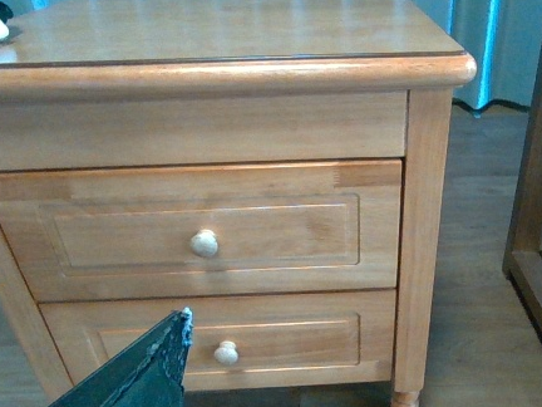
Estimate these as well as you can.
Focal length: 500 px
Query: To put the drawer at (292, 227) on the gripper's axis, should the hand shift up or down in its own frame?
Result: down
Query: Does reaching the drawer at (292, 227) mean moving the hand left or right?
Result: left
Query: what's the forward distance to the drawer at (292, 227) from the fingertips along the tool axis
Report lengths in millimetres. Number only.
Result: 326
